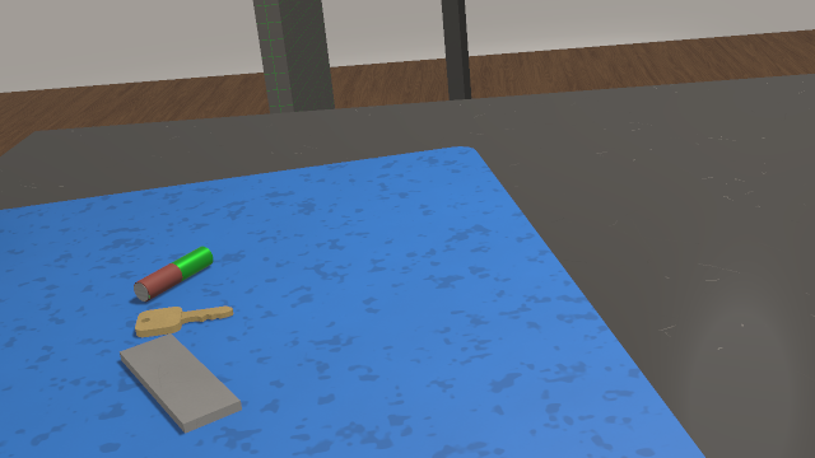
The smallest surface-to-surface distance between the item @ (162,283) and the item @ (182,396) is 4.3 centimetres.
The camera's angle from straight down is 67 degrees.
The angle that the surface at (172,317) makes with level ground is 1 degree.
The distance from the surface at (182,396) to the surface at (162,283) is 10.4 centimetres.
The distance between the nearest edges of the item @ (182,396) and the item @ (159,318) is 0.8 centimetres.
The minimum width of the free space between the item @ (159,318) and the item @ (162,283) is 1.4 centimetres.
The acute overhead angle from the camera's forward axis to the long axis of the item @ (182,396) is 32 degrees.
